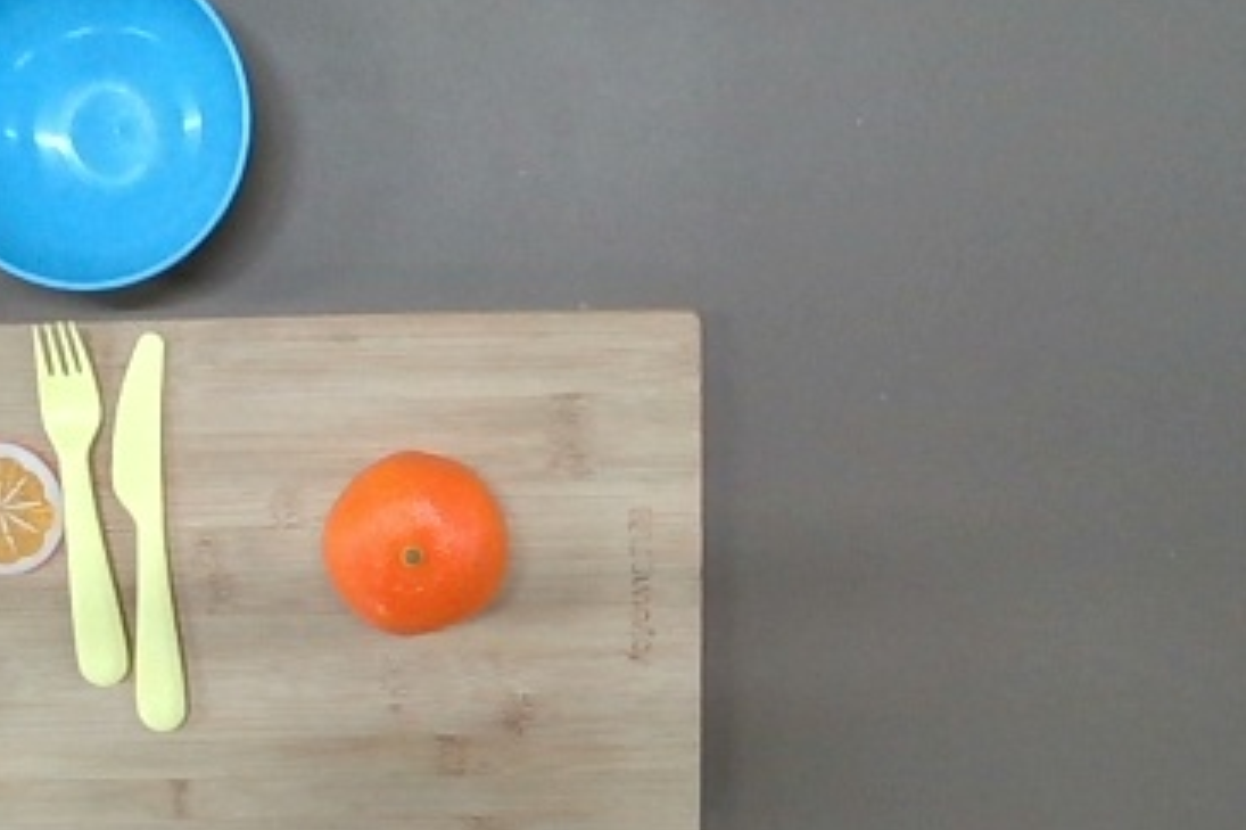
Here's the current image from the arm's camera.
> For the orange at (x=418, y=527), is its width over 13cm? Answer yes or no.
no
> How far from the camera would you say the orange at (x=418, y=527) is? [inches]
about 20.2in
